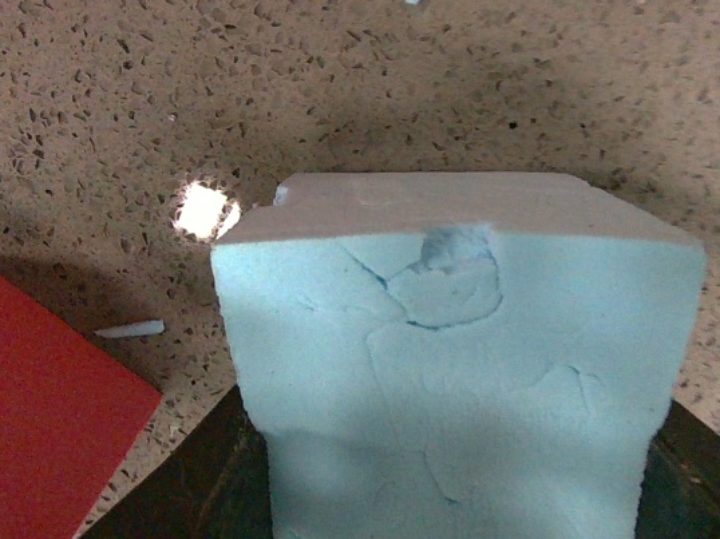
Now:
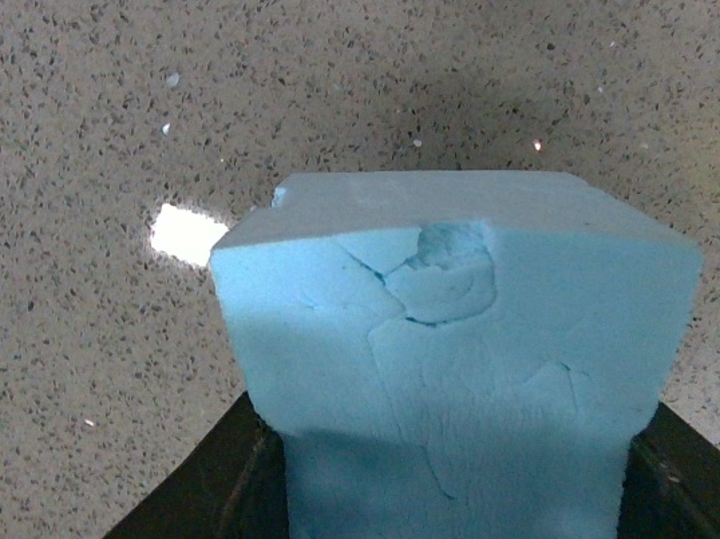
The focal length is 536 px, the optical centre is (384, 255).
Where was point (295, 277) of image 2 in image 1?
moved
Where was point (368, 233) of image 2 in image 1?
moved
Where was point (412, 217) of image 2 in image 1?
moved
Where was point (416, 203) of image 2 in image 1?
moved
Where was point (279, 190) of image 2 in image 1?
moved
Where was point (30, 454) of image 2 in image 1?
out of view
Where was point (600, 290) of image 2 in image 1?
moved
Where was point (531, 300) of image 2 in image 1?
moved
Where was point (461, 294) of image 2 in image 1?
moved
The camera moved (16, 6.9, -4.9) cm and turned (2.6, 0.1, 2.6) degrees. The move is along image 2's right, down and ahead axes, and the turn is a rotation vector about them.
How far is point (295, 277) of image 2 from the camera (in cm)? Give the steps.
Same point in image 1: it moved, so can't triangulate
Depth ≈ 6.6 cm
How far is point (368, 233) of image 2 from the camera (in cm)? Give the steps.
Same point in image 1: it moved, so can't triangulate
Depth ≈ 6.5 cm
